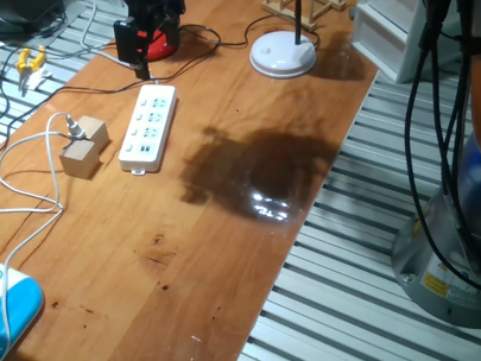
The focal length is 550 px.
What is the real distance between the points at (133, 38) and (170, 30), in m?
0.121
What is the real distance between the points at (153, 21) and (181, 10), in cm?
8.8
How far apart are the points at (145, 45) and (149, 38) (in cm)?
1.2
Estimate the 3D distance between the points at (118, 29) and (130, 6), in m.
0.036
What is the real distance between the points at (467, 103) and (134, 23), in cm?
43.9
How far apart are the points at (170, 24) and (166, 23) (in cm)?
0.6
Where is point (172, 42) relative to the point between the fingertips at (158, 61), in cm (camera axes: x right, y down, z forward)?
2.0, -3.4, 1.9
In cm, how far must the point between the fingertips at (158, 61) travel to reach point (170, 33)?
4.9
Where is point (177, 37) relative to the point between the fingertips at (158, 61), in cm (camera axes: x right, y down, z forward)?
2.8, -3.9, 0.9
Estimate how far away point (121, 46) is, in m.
0.750
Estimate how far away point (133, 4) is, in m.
0.732
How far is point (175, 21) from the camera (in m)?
0.826
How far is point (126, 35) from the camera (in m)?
0.732
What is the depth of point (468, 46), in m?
0.521
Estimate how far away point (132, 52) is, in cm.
74.7
